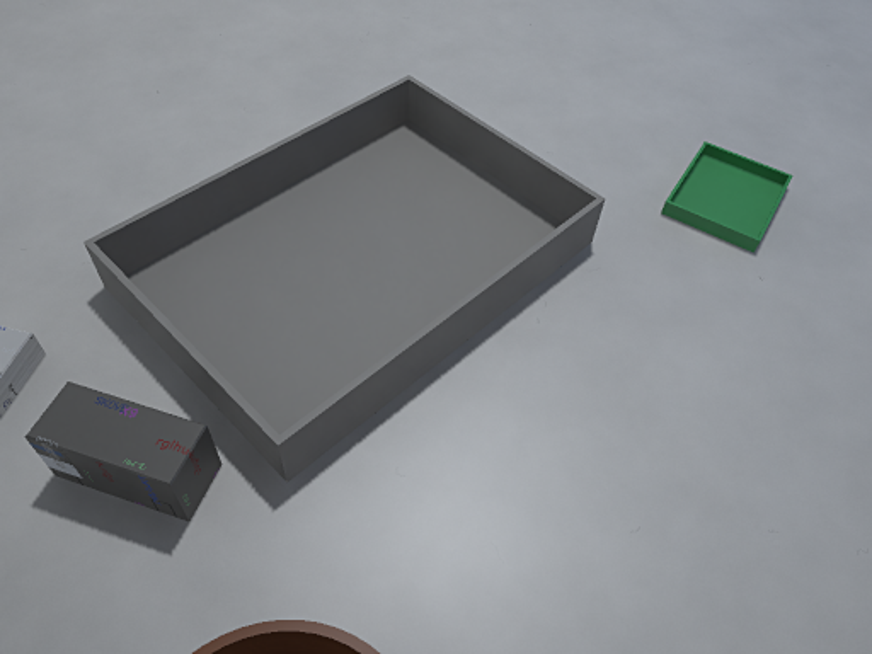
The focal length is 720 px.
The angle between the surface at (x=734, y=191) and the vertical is 90 degrees.
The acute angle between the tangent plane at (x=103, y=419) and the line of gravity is 90 degrees.
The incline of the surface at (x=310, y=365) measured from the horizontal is 0 degrees.
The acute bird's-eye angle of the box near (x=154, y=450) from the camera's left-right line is 18 degrees.
